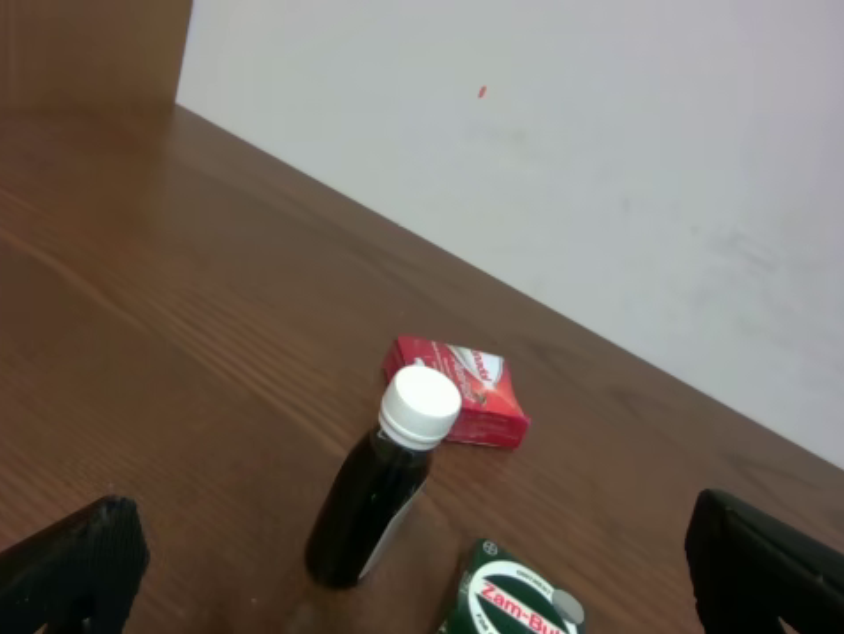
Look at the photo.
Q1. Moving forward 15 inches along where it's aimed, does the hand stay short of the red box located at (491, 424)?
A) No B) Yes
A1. A) No

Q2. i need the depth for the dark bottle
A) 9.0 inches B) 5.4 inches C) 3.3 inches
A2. A) 9.0 inches

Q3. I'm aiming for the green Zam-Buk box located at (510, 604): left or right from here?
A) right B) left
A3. A) right

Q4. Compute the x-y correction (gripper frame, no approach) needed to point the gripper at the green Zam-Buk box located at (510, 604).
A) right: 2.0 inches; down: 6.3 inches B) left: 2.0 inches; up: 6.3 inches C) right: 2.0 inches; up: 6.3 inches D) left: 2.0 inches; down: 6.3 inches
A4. A) right: 2.0 inches; down: 6.3 inches

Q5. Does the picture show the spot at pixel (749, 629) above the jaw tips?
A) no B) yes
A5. A) no

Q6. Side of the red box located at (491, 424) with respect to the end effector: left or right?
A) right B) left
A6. A) right

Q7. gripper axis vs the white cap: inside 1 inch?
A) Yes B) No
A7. B) No

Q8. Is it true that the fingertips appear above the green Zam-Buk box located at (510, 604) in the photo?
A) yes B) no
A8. A) yes

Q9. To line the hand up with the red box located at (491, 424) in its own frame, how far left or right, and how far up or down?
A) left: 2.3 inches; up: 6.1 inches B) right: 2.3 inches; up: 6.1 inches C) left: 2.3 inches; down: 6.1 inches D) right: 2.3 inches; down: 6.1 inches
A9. D) right: 2.3 inches; down: 6.1 inches

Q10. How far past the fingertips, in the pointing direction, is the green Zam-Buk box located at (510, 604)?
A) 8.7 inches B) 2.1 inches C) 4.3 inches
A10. C) 4.3 inches

